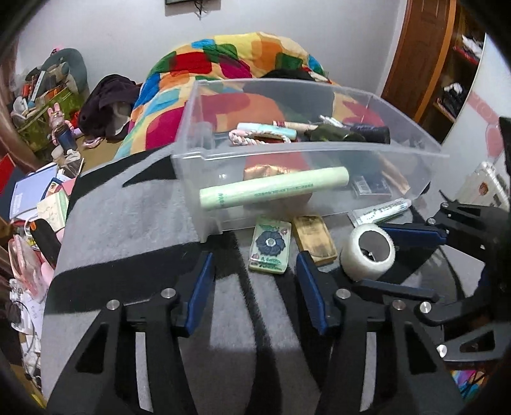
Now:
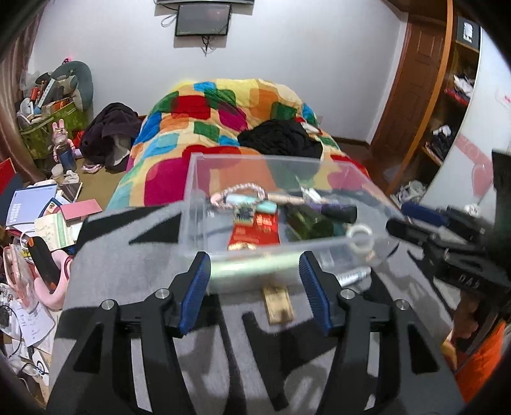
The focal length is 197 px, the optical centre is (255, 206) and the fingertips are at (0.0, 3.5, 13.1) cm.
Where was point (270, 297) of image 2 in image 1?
[304, 229]
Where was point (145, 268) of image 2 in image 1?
[141, 209]
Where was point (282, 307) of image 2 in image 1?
[320, 242]
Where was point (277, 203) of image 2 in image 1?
[296, 130]
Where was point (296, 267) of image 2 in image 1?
[333, 188]
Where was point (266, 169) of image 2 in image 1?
[279, 105]
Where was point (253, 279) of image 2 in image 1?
[280, 203]
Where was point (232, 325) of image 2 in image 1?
[255, 271]
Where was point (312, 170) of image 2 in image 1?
[329, 101]
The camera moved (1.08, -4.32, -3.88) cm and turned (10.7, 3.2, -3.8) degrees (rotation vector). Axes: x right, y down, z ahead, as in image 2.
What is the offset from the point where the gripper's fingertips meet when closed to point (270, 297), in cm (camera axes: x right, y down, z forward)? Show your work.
In image 1: (304, 229)
Lens distortion: too large to triangulate
Depth by eye ~ 17.5 cm
Right of the camera ~ 1.5 cm
Down from the camera ~ 8.8 cm
Offset = (right, down, depth) - fingertips = (1.5, 8.8, 17.5) - (0.0, 3.5, 13.1) = (1.5, 5.3, 4.4) cm
Would the fingertips close on that exact spot? no
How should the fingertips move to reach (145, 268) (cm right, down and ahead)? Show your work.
In image 1: (141, 209)
Lens distortion: too large to triangulate
Depth by eye ~ 17.9 cm
Right of the camera ~ -11.8 cm
Down from the camera ~ 6.7 cm
Offset = (right, down, depth) - fingertips = (-11.8, 6.7, 17.9) - (0.0, 3.5, 13.1) = (-11.8, 3.2, 4.8) cm
Would the fingertips close on that exact spot? no
